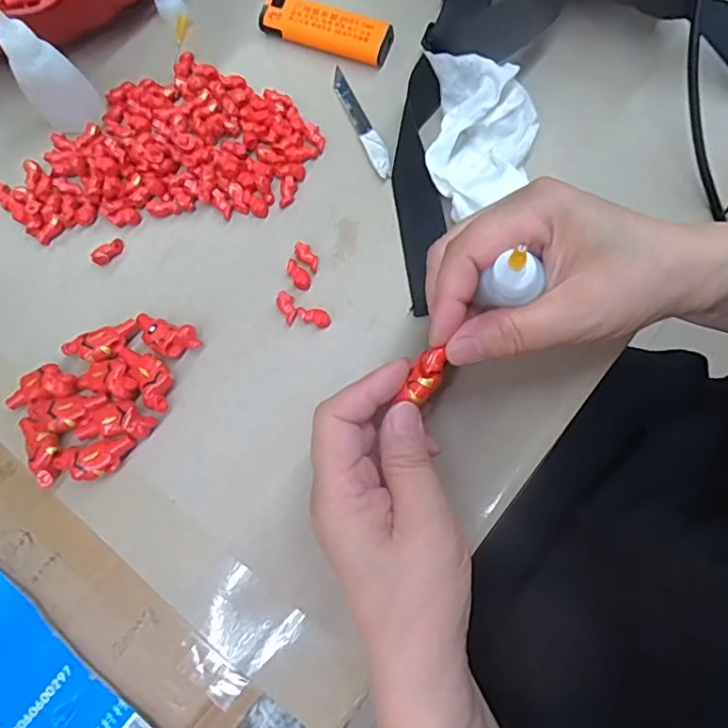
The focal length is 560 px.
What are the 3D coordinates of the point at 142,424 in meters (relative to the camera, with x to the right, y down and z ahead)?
(-0.110, 0.030, 0.281)

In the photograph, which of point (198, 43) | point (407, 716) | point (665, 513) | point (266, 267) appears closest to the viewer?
point (407, 716)

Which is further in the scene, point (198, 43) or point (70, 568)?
point (198, 43)

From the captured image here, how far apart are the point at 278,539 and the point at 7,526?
0.450ft

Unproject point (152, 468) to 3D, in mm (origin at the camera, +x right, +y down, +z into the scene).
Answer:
(-107, 53, 286)

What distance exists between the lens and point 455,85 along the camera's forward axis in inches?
11.95

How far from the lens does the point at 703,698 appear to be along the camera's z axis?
18.8 centimetres

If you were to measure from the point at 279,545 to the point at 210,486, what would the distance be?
46 millimetres

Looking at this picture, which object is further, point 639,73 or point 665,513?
point 639,73

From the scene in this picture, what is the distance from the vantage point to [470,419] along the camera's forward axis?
28.7 cm

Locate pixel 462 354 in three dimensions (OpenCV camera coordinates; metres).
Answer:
(0.040, -0.004, 0.229)

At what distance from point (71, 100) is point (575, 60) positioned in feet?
0.956

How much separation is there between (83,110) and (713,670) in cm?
40.1

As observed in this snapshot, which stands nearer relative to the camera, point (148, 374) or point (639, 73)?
point (148, 374)

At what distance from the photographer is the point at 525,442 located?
0.936ft

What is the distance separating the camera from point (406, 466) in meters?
0.227

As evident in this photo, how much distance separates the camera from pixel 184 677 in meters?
0.262

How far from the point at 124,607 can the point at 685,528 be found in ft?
0.860

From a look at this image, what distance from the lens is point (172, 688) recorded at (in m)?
0.261

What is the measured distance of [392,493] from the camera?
22.7 cm

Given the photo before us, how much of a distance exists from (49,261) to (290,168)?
147 millimetres

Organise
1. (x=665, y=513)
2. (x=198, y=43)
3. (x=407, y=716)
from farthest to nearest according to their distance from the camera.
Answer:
(x=198, y=43), (x=665, y=513), (x=407, y=716)

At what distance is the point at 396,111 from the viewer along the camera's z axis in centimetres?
32.3
